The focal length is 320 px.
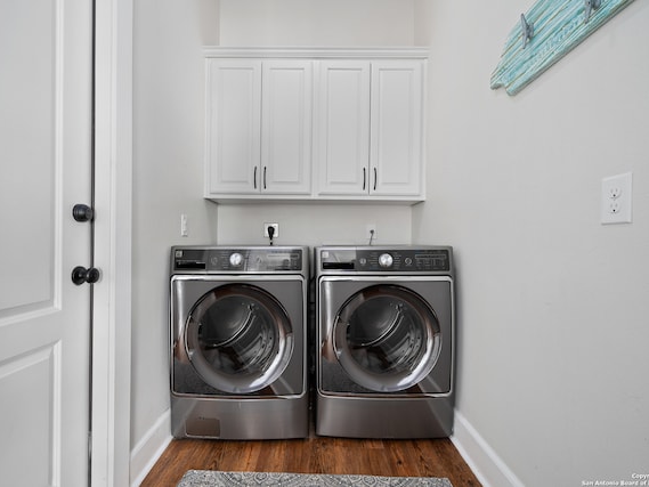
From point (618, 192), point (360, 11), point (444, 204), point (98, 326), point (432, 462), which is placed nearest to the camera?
point (618, 192)

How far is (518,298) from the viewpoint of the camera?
117 centimetres

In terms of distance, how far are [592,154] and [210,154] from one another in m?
1.99

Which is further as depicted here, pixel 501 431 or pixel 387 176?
pixel 387 176

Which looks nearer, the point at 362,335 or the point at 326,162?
the point at 362,335

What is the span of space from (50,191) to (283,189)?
134 centimetres

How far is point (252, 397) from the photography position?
1.55m

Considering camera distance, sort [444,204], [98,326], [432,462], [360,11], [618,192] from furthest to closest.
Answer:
1. [360,11]
2. [444,204]
3. [432,462]
4. [98,326]
5. [618,192]

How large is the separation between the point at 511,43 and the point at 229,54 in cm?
169

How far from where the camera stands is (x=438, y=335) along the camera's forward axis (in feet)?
5.22

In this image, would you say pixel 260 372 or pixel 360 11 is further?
pixel 360 11

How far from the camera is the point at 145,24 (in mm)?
1386

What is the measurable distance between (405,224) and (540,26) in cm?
159

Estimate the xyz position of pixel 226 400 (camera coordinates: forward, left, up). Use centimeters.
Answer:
(155, 48, -77)

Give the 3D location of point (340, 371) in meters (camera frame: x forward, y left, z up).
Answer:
(1.57, -0.08, -0.63)

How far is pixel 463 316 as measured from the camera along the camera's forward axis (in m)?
1.60

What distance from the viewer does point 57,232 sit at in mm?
1004

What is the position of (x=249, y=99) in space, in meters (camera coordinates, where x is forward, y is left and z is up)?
(2.14, 0.51, 0.97)

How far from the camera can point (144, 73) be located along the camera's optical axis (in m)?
1.38

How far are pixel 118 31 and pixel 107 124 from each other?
0.35m

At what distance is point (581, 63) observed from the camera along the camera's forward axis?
0.89m

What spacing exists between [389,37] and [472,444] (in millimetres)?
2751

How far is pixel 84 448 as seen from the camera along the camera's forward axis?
3.68ft
